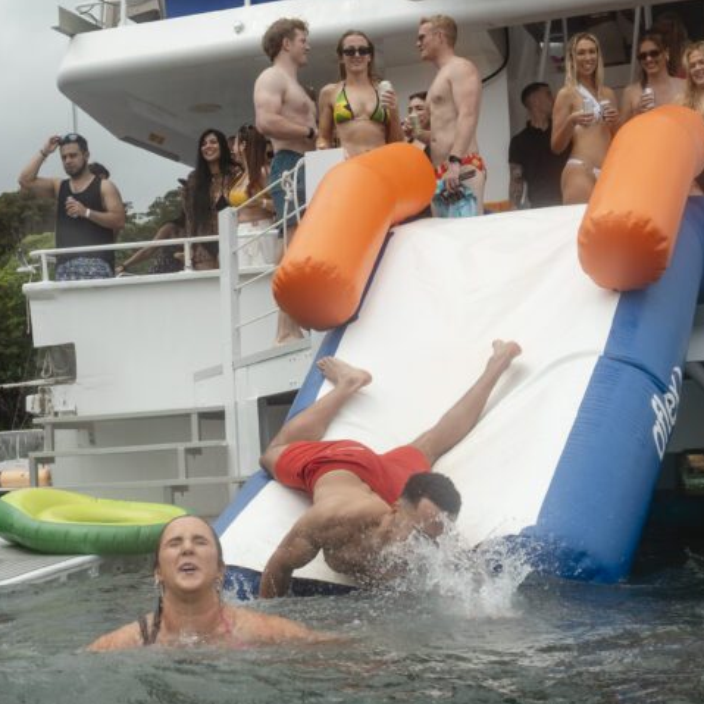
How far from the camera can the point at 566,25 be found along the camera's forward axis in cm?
1158

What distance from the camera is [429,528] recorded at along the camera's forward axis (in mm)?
5234

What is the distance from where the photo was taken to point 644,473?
18.7 ft

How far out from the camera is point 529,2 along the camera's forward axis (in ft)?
32.6

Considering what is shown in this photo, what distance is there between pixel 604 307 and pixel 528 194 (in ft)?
11.8

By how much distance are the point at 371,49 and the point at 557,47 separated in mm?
4459

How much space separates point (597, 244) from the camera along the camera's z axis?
6.25 m

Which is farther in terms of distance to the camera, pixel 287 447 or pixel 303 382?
pixel 303 382

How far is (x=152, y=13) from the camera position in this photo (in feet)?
40.0

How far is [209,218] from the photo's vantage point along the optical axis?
1058cm

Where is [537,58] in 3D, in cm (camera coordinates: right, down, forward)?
(169, -268, 1204)

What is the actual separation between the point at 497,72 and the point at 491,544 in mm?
6383

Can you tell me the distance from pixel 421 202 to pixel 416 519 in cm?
308

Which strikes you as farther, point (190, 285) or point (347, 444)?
point (190, 285)

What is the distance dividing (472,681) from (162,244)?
6.28 m

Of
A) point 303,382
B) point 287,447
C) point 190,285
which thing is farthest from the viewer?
point 190,285

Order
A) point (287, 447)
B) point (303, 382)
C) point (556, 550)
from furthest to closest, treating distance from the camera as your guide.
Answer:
point (303, 382) → point (287, 447) → point (556, 550)

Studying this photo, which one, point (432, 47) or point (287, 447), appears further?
point (432, 47)

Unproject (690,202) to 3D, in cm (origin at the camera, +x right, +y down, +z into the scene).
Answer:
(180, -80, 702)

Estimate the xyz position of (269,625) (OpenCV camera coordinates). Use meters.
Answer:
(-0.29, 0.96, 4.65)

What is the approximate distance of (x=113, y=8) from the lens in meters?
12.1

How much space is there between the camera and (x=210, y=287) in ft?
33.5

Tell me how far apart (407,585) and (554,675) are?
1.41 metres
